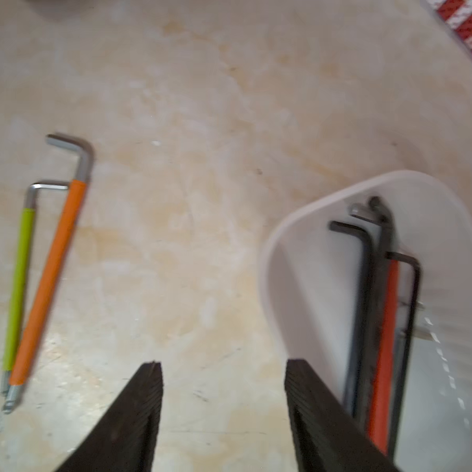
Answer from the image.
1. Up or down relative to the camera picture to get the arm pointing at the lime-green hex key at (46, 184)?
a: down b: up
b: up
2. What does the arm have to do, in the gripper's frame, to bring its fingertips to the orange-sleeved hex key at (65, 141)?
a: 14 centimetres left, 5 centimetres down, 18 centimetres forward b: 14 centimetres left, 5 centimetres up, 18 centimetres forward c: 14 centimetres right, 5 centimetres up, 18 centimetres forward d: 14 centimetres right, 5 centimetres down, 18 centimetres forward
b: 14 centimetres left, 5 centimetres up, 18 centimetres forward
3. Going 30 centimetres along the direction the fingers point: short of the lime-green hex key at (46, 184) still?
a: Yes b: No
b: No
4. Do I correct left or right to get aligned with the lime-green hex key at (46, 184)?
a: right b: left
b: left
